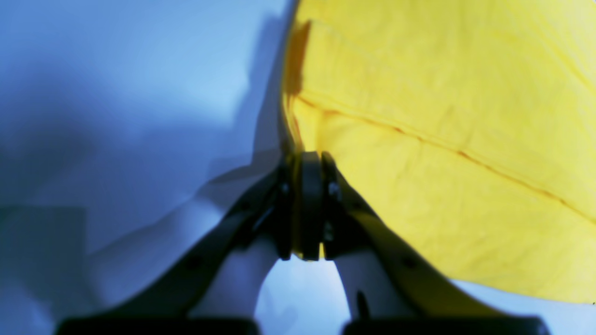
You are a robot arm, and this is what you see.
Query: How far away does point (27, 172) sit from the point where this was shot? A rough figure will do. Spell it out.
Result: Four inches
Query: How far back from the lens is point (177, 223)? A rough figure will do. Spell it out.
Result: Five inches
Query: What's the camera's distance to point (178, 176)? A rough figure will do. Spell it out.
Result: Five inches
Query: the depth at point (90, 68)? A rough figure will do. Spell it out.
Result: Four inches
